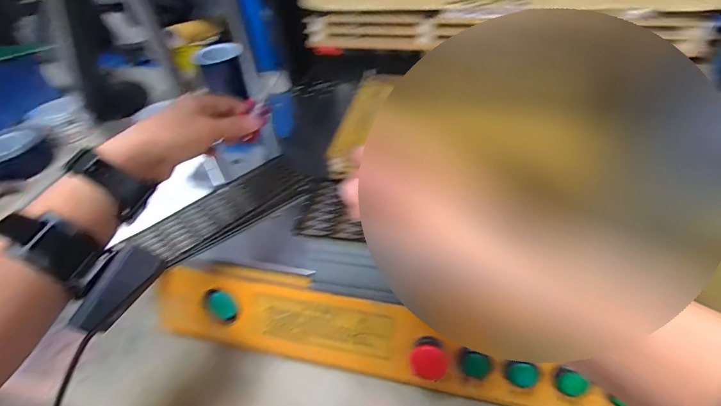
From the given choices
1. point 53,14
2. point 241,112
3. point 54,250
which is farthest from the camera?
point 53,14

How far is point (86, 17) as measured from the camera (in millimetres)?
753

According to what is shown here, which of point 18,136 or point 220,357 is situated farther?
point 18,136

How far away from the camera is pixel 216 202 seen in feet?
1.614

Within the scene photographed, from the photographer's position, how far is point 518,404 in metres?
0.360

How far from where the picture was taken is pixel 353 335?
387 millimetres

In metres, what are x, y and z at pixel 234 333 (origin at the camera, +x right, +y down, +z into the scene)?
(-0.145, 0.151, 0.423)

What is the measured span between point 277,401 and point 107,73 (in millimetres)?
912

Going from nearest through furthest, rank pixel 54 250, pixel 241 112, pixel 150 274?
pixel 54 250, pixel 150 274, pixel 241 112

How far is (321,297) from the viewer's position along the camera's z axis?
1.254 feet

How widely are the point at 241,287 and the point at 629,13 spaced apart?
424 mm

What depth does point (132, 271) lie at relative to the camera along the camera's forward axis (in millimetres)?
276

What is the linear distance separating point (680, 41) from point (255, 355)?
19.00 inches

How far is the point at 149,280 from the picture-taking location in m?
0.284

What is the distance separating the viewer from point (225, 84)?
0.761 meters

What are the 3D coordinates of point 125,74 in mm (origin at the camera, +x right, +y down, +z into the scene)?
(-622, -340, 971)

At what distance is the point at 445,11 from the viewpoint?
0.934 feet

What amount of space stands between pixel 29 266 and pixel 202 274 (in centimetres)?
18.0

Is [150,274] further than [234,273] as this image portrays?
No

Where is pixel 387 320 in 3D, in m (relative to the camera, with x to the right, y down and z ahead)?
(0.027, 0.120, 0.374)

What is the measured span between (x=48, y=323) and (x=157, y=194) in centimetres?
26.7

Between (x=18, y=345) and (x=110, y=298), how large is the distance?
0.058 meters

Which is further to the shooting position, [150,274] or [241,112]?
[241,112]
